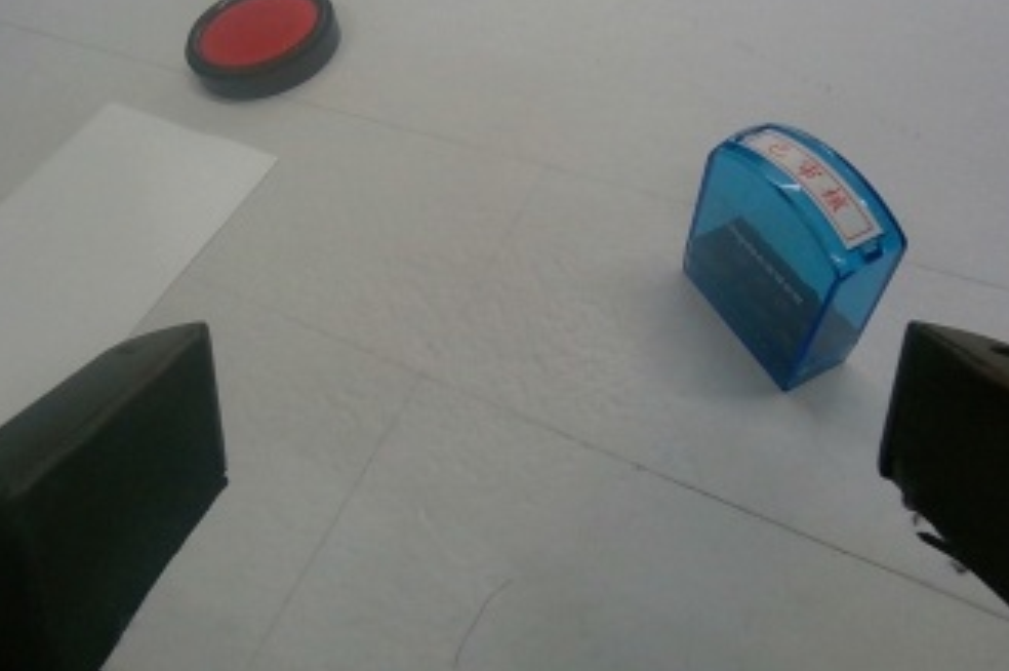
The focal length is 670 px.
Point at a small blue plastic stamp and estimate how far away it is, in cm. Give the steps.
Pixel: (795, 250)
Endpoints: (715, 152), (859, 328)
Size in pixels = √((859 - 715)² + (328 - 152)²) = 227 px
Real size ≈ 5.7 cm
Distance from the camera = focal length · real size / size in pixels = 670 · 5.7 / 227 = 16.8 cm
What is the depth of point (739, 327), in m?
0.19
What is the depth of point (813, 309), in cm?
15.5
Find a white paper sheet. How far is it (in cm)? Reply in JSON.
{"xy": [38, 293], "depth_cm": 24.9}
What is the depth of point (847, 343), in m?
0.17
